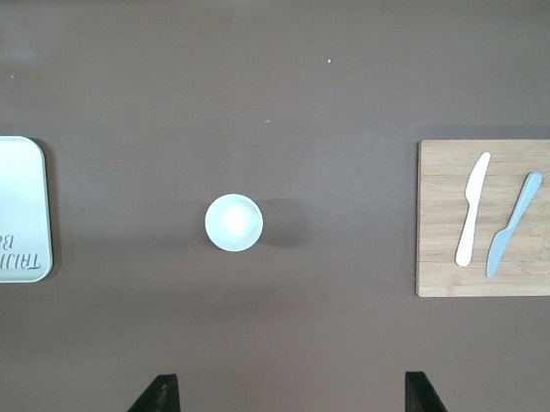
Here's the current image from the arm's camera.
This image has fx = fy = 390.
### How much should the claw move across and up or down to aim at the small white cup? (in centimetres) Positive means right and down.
[-9.6, -4.0]

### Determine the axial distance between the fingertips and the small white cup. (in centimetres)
35.3

